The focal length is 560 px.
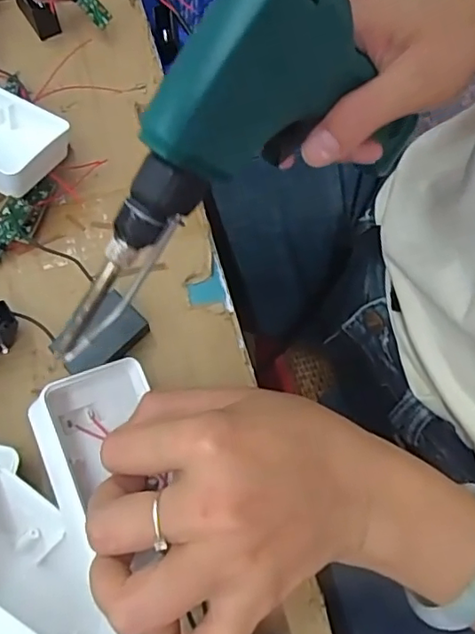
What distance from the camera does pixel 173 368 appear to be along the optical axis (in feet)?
1.056

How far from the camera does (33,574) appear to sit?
0.880ft

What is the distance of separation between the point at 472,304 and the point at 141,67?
0.271 metres

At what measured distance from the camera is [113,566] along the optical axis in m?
0.227

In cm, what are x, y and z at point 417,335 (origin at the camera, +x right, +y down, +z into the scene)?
(11.2, 0.7, 36.8)

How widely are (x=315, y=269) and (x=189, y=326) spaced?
0.200 m

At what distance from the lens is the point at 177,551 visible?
8.69 inches

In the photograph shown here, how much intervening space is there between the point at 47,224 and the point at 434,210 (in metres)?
0.234

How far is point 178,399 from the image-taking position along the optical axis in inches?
10.76

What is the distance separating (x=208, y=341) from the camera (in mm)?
329

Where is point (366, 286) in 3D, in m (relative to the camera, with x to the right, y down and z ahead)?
(0.098, -0.029, 0.444)

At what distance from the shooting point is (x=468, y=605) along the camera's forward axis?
0.847 ft

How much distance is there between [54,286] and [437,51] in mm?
242

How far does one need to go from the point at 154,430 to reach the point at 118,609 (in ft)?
0.200

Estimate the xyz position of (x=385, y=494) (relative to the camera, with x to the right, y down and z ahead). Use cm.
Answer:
(6.1, 7.0, 25.4)

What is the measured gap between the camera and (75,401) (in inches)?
11.42

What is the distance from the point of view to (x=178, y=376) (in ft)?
1.051
